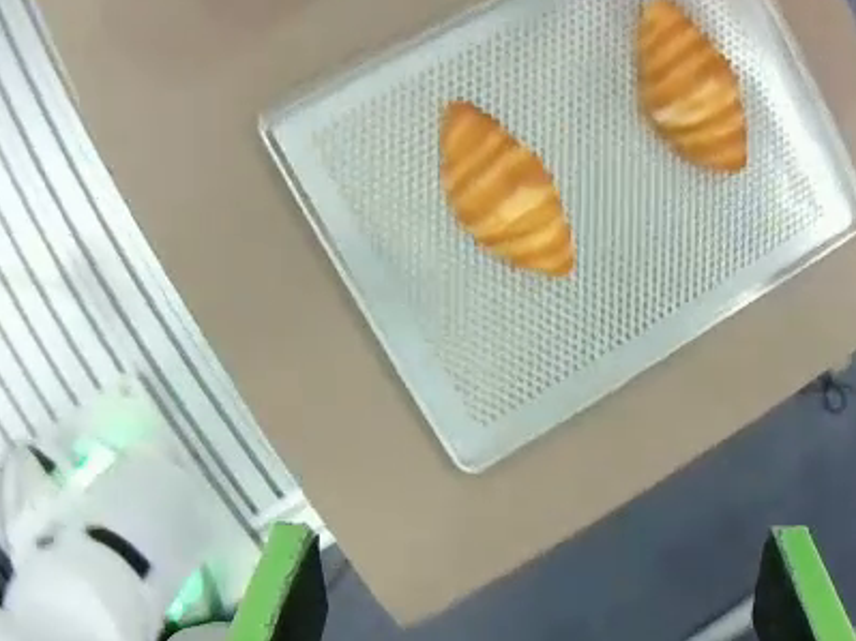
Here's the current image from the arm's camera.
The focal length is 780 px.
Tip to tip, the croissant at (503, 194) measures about 0.132 metres.
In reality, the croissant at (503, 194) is 0.069 metres wide.
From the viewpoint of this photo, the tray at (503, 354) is 0.583 metres away.
